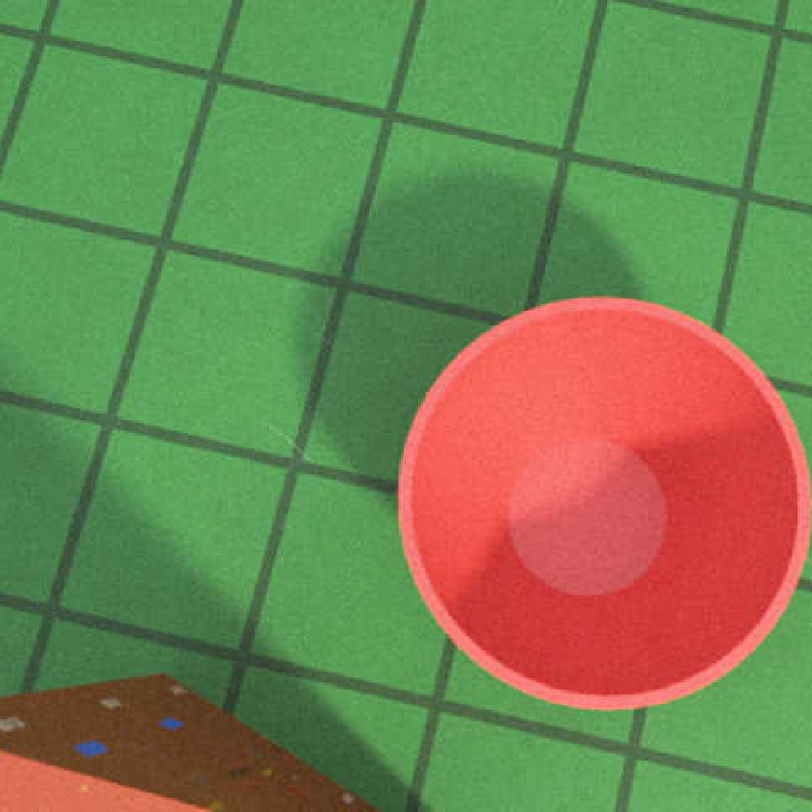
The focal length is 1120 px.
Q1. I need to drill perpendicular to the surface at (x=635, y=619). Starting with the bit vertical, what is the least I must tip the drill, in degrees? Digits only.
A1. 55

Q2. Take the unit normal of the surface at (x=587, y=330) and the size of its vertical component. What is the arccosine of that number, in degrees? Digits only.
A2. 72

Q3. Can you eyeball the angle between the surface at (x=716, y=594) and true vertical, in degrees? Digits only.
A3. 28

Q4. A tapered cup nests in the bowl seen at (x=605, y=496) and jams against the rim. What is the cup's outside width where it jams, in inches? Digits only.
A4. 4

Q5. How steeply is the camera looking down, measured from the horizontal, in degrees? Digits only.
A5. 78

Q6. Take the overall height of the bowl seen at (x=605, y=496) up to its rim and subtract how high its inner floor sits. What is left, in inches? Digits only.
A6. 2

